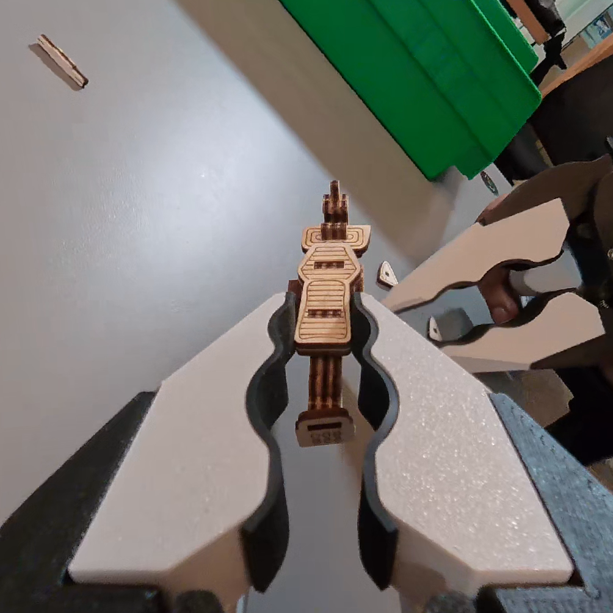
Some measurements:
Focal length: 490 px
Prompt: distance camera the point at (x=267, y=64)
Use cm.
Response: 32.8 cm.

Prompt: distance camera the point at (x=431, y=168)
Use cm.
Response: 41.3 cm.

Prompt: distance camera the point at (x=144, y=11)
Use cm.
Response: 26.4 cm.

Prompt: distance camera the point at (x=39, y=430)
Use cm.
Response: 12.8 cm.

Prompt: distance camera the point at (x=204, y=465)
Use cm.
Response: 7.8 cm.

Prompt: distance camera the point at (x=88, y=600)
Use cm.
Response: 6.0 cm.

